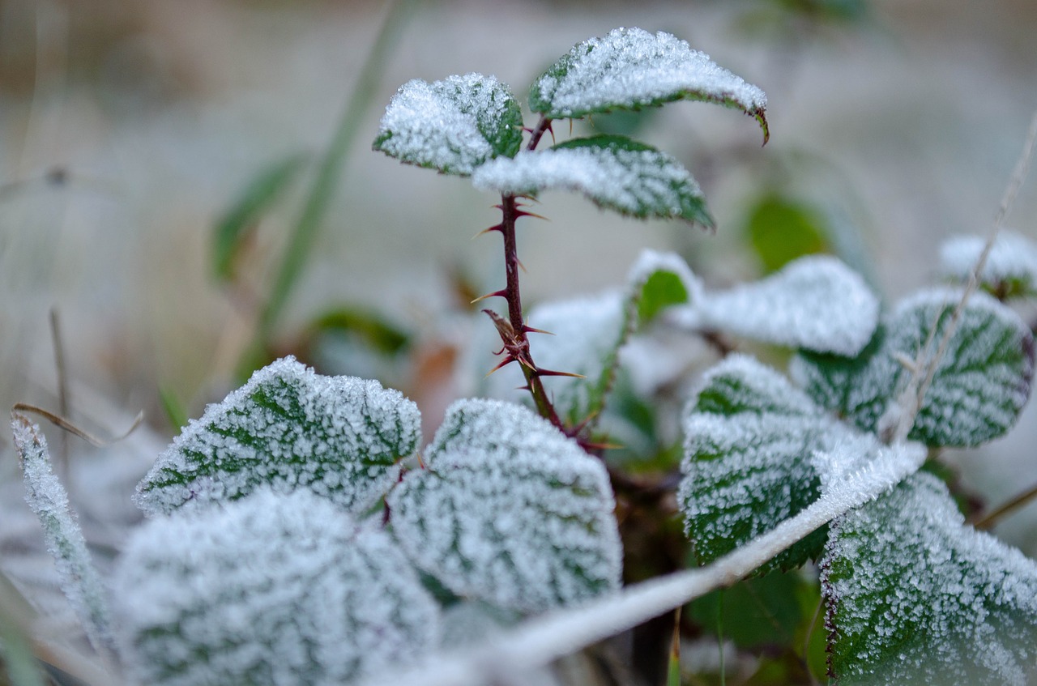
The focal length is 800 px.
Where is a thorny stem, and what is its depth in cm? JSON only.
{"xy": [512, 297], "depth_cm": 12.4}
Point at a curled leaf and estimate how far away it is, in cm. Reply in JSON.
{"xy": [639, 78], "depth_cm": 11.5}
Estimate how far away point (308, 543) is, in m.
0.109
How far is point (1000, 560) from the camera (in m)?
0.128
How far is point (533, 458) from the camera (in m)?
0.113
